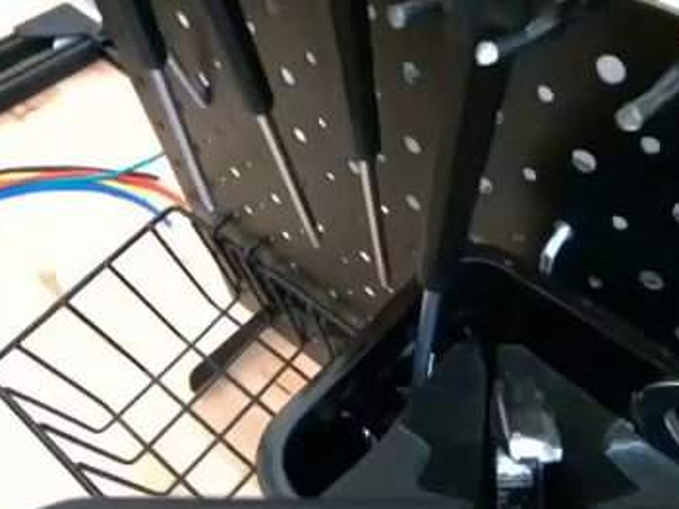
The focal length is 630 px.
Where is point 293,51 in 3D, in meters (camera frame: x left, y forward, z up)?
(0.014, 0.203, 0.065)

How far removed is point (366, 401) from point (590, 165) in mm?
82

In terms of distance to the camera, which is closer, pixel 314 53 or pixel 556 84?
pixel 556 84

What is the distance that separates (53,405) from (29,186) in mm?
207

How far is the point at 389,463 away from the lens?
64mm

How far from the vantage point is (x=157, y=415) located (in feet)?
1.39

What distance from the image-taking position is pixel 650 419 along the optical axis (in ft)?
0.47

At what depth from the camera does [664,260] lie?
145mm

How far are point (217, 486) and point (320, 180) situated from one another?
0.751 ft

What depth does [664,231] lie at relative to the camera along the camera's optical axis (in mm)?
140

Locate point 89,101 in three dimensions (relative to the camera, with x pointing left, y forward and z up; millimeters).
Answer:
(227, 615, 141)

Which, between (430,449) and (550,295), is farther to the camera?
(550,295)

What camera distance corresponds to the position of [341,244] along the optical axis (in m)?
0.28

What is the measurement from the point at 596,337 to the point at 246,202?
207mm

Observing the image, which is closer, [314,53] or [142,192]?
[314,53]

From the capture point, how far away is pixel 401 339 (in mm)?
165

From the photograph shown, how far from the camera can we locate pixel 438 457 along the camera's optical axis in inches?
2.54

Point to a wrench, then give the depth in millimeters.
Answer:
(529, 469), 75 millimeters
